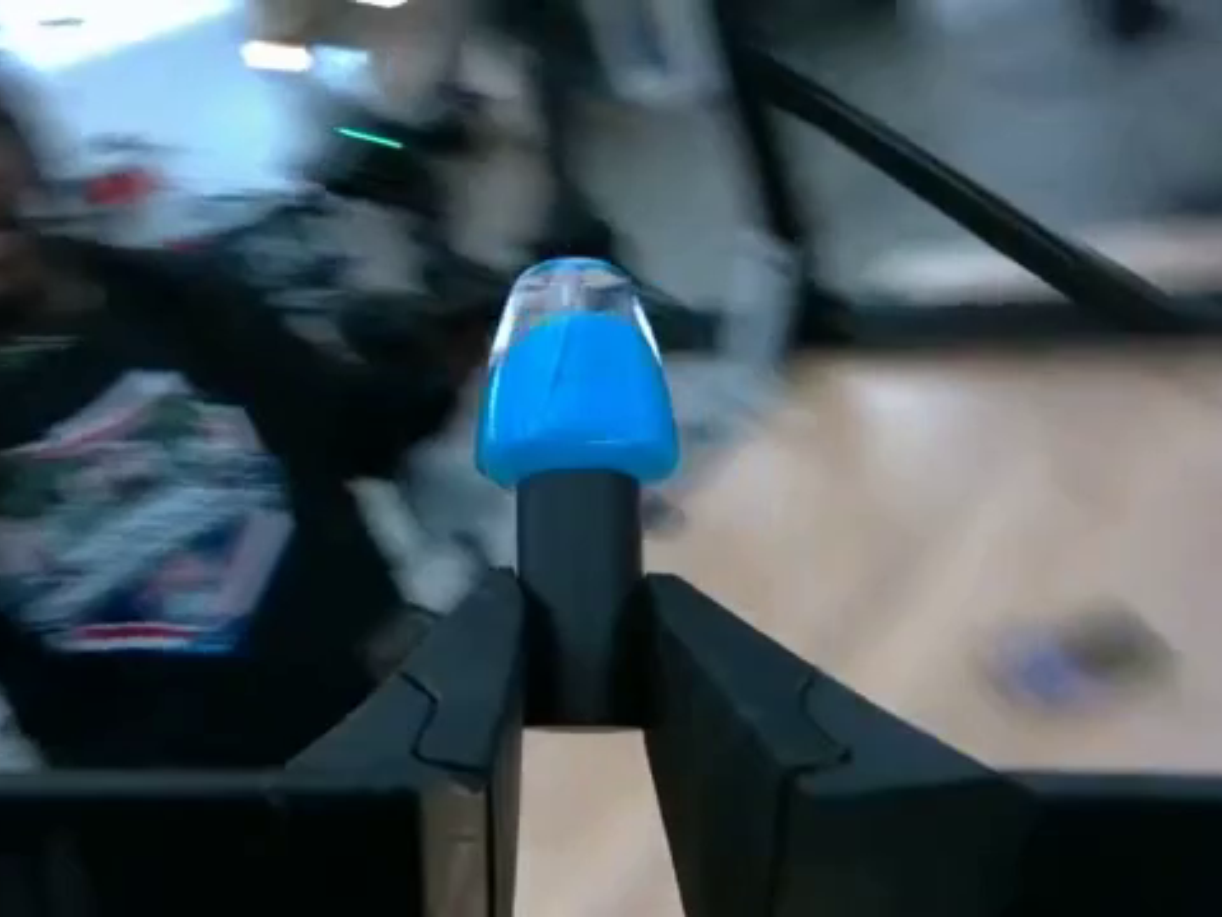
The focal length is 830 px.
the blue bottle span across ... 22 mm.
